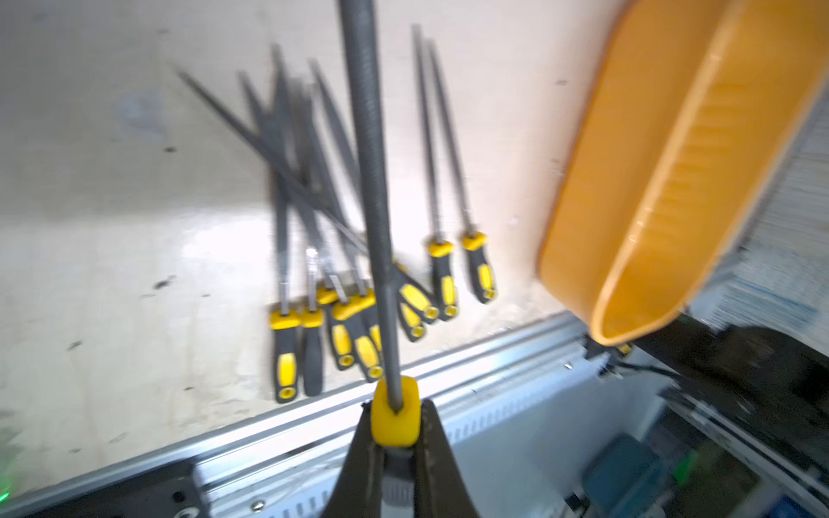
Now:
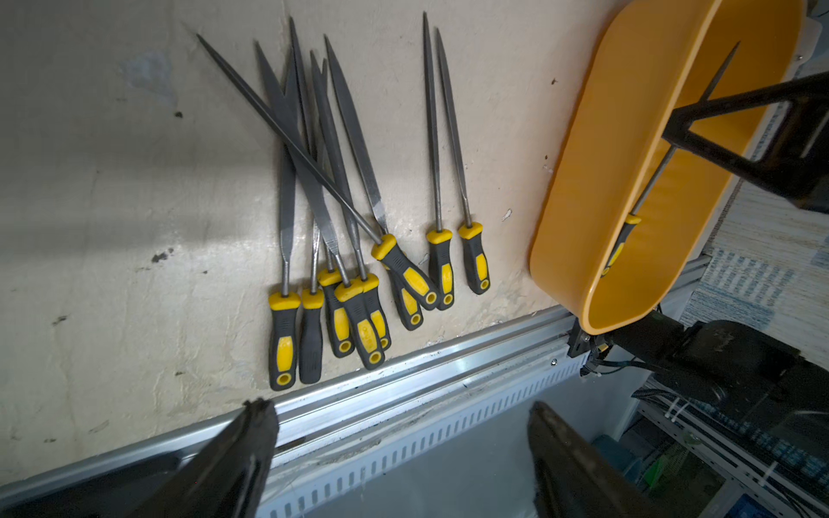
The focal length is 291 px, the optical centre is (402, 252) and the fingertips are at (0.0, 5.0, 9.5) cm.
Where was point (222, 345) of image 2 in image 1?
[227, 361]
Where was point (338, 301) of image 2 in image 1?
[336, 320]
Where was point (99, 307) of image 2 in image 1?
[110, 333]
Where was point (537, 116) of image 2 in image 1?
[544, 120]
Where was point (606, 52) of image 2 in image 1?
[620, 48]
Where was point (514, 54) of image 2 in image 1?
[517, 58]
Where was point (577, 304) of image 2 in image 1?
[588, 313]
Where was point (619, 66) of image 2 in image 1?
[634, 64]
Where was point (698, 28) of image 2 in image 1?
[713, 32]
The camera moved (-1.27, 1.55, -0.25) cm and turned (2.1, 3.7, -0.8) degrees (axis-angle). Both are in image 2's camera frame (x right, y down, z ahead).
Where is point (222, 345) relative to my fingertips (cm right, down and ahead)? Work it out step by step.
In image 1: (227, 361)
Lens distortion: small
Without the rotation = (227, 361) rotated by (-2.1, -3.7, 0.8) degrees = (196, 376)
Disparity in y = 376 - 345 = 31 px
Pixels from centre = 376 - 252 = 124 px
Depth = (focal length × move down - pixels from centre × move ahead) / disparity = (291 × 1.55 - 124 × (-0.25)) / 31 = (451.05 - (-31)) / 31 = 482.05 / 31 = 15.6 cm
Right of the camera ≈ -9.7 cm
Down from the camera ≈ 4.7 cm
Offset = (right, down, depth) - fingertips = (-9.7, 4.7, 15.6) - (0.0, 5.0, 9.5) = (-9.7, -0.3, 6.1) cm
Is that point where the fingertips would close? no
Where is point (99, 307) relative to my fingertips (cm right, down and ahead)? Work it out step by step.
In image 1: (110, 333)
Lens distortion: small
Without the rotation = (110, 333) rotated by (-2.1, -3.7, 0.8) degrees = (65, 346)
Disparity in y = 346 - 307 = 39 px
Pixels from centre = 346 - 252 = 94 px
Depth = (focal length × move down - pixels from centre × move ahead) / disparity = (291 × 1.55 - 94 × (-0.25)) / 39 = (451.05 - (-23.5)) / 39 = 474.55 / 39 = 12.2 cm
Right of the camera = (x - centre x) × depth / focal length = (99 - 402) × 12.2 / 291 = -12.7 cm
Down from the camera = (y - centre y) × depth / focal length = (307 - 252) × 12.2 / 291 = 2.3 cm
Offset = (right, down, depth) - fingertips = (-12.7, 2.3, 12.2) - (0.0, 5.0, 9.5) = (-12.7, -2.7, 2.7) cm
Is that point where the fingertips would close? no
